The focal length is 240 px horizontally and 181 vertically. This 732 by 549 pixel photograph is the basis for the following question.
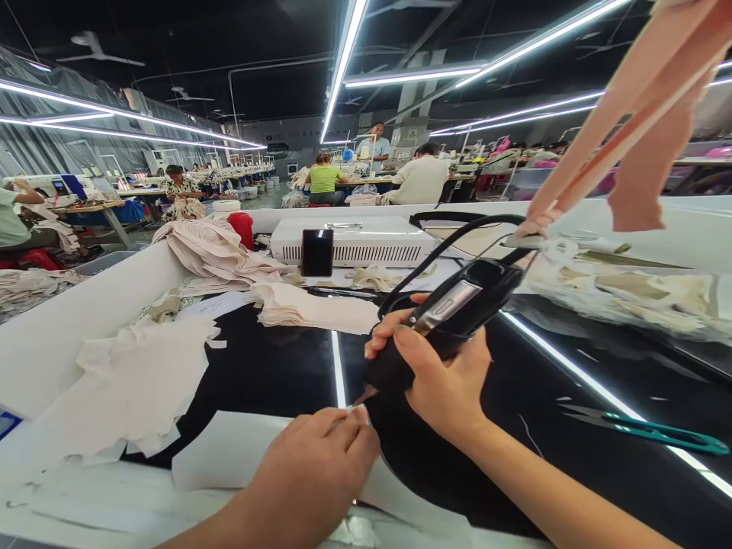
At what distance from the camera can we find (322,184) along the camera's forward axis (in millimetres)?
2763

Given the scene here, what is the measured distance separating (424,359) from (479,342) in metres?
0.059

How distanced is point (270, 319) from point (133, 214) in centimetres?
296.8

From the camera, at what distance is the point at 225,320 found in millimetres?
412

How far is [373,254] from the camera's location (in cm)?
67.9

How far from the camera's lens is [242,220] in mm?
610

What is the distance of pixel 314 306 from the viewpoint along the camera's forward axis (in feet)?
1.328

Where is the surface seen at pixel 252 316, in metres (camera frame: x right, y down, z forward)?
(-0.223, 0.115, 0.440)

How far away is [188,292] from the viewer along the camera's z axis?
0.438m

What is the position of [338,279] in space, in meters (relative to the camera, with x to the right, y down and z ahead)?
(-0.066, 0.016, 0.597)

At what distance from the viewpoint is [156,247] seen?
0.414 m

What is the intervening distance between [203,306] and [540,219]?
47.7cm

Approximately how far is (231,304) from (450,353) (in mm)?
380

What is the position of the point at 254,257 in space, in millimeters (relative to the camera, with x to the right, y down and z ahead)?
(-270, -58, 544)

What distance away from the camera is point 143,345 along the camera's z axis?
0.269 metres

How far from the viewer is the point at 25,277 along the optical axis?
68.1 cm
